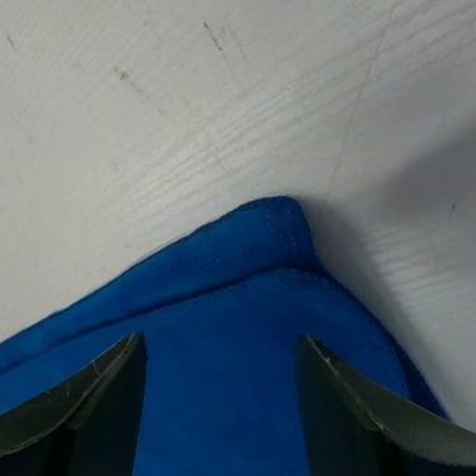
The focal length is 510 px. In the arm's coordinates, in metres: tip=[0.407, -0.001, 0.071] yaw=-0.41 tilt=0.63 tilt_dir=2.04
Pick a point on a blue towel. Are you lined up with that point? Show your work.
Blue towel: pixel (223, 302)
Going straight down, the gripper lands at: (283, 280)
Offset right in the picture ~ -0.029 m
Offset up in the picture ~ -0.020 m
Picture right, in the arm's axes = (cos(yaw), sin(yaw)) = (cos(-0.41), sin(-0.41)) = (0.917, -0.399)
Picture up, in the arm's axes = (-sin(yaw), cos(yaw)) = (0.399, 0.917)
Move = offset right * picture right + offset up * picture up = -0.029 * (0.917, -0.399) + (-0.020) * (0.399, 0.917) = (-0.035, -0.007) m
Goal = tip + move = (0.407, -0.001) + (-0.035, -0.007) = (0.372, -0.008) m
Length of the move = sqrt((-0.035)**2 + (-0.007)**2) = 0.036 m
Lined up (within 0.02 m)? 0.036 >= 0.02, so no
